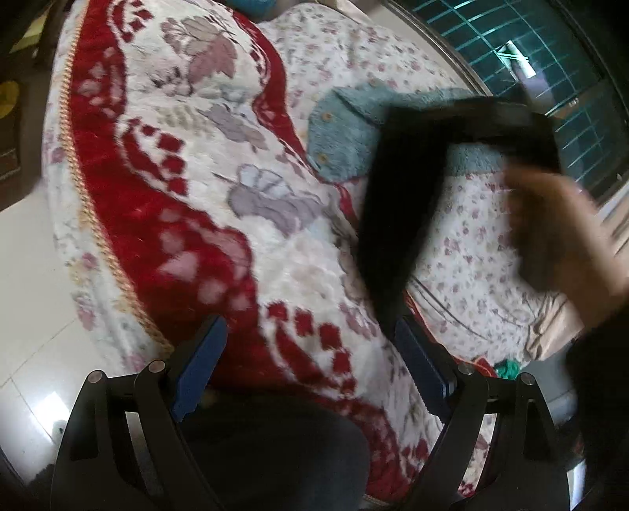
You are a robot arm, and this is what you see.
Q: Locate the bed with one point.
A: <275, 252>
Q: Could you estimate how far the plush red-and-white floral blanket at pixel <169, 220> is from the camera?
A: Approximately 0.172 m.
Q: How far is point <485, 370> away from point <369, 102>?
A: Approximately 0.885 m.
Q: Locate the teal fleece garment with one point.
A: <346, 134>
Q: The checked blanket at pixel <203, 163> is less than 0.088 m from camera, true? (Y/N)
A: I can't find the checked blanket in this picture.
